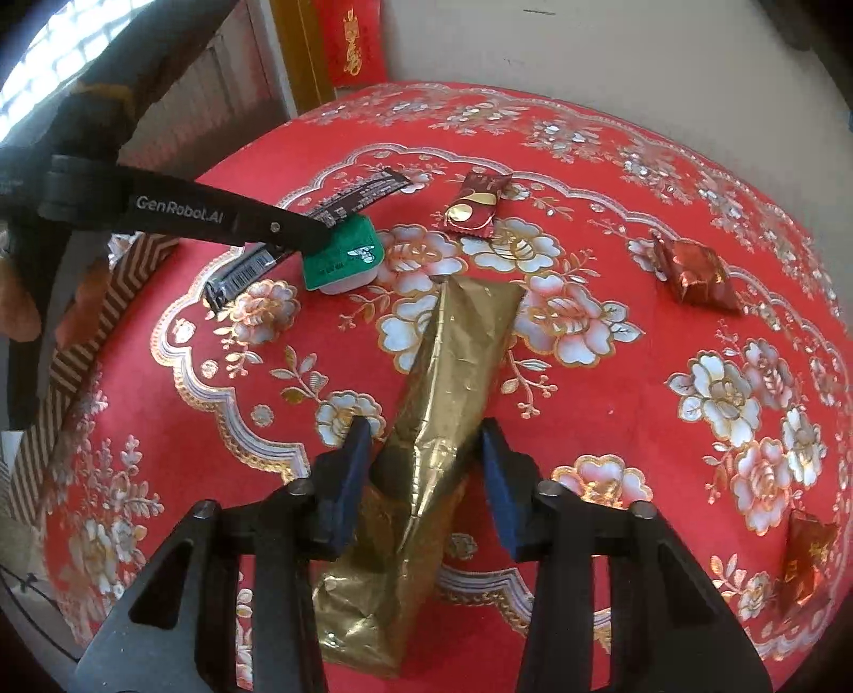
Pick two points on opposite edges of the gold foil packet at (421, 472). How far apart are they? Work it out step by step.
Real span ≈ 3.1 cm
Edge pixels: (378, 454), (464, 490)
Span in the image = √((464 - 378)² + (490 - 454)²) = 93 px
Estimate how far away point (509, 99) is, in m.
0.371
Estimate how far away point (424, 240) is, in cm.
19.4
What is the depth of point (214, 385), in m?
0.150
